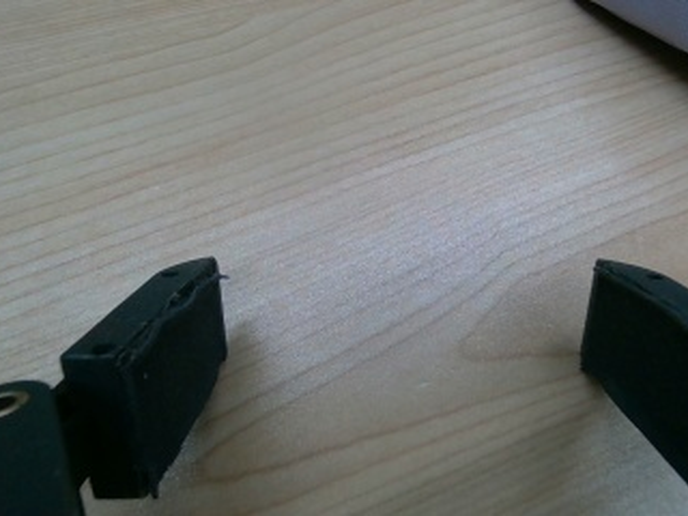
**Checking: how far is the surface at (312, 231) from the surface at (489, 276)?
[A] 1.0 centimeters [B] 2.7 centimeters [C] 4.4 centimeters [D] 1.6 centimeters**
C

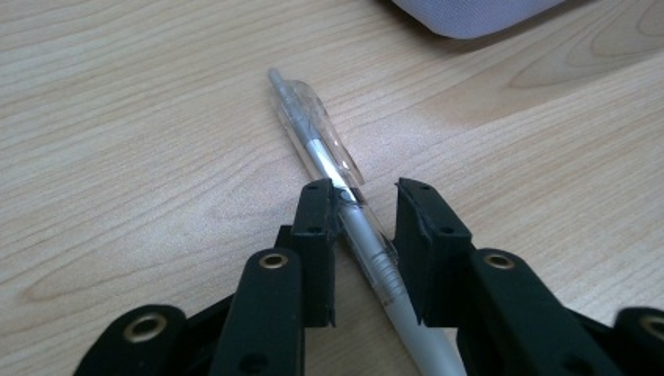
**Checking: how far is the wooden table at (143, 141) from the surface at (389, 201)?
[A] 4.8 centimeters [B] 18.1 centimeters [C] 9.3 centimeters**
C

